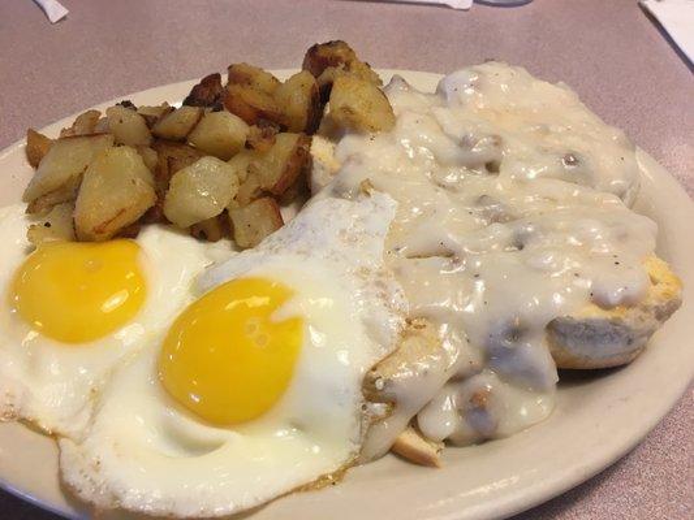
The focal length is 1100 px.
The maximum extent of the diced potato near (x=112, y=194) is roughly 3.0 cm.
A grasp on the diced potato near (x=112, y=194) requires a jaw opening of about 2.1 cm.
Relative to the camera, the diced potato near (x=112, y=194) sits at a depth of 32.8 cm.
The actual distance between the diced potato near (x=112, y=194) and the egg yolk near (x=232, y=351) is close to 6.7 cm.
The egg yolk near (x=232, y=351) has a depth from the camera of 29.5 cm.
